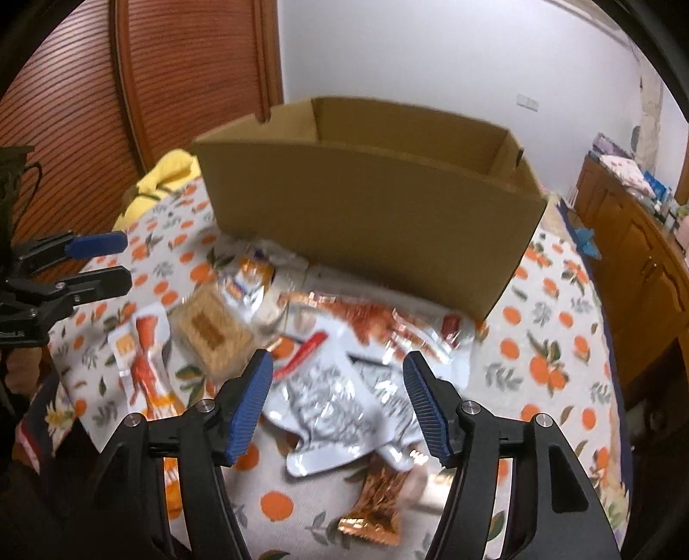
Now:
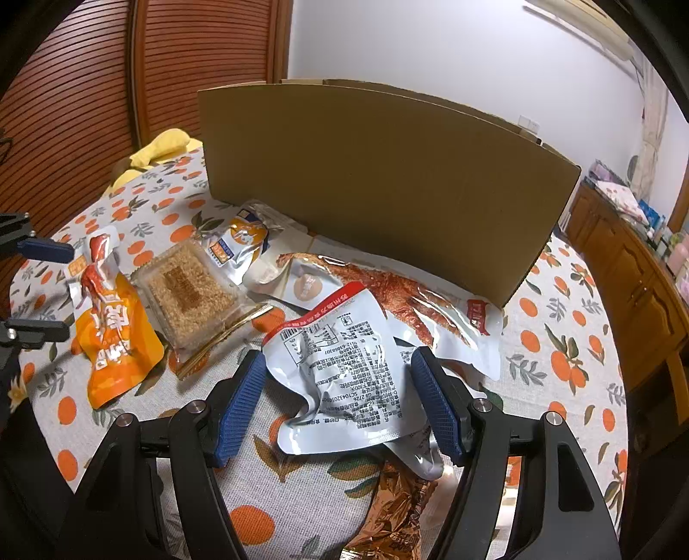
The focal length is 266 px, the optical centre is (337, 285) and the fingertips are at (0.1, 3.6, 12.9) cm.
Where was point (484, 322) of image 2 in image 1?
[456, 337]
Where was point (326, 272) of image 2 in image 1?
[318, 308]
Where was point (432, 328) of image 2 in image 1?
[407, 349]
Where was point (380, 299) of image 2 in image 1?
[364, 327]
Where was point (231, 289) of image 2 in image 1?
[247, 328]
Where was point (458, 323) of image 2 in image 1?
[430, 342]
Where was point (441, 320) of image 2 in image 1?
[415, 341]
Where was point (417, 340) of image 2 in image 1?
[394, 361]
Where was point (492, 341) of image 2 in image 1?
[462, 355]
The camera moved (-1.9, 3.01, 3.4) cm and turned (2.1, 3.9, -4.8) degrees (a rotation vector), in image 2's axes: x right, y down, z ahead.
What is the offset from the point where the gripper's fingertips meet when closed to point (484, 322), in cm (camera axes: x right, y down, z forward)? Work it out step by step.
Match in image 1: (456, 337)
Lens distortion: too large to triangulate
Estimated depth ≈ 15.2 cm
Right of the camera ≈ 9.5 cm
Down from the camera ≈ 2.4 cm
Offset = (right, down, depth) − fingertips = (9.5, 2.4, 15.2) − (0.1, 3.6, 12.9) = (9.4, -1.2, 2.3) cm
Between the fingers? no
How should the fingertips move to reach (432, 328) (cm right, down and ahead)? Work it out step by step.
Match in image 1: (407, 349)
Lens distortion: small
Corrected for the turn = (407, 349) rotated by (-2.1, -3.9, 4.8) degrees = (383, 363)
Parallax in x = 383 − 432 = -49 px
Pixels from centre = 383 − 337 = 46 px
Depth = (focal length × move right − pixels from centre × move ahead) ÷ parallax = (266 × (-1.9) − 46 × 3.4) ÷ (-49) = (-505.4 − 156.4) ÷ (-49) = -661.8 ÷ (-49) = 13.5 cm
Right of the camera ≈ 5.1 cm
Down from the camera ≈ 2.3 cm
Offset = (right, down, depth) − fingertips = (5.1, 2.3, 13.5) − (0.1, 3.6, 12.9) = (5.0, -1.3, 0.6) cm
Between the fingers? maybe
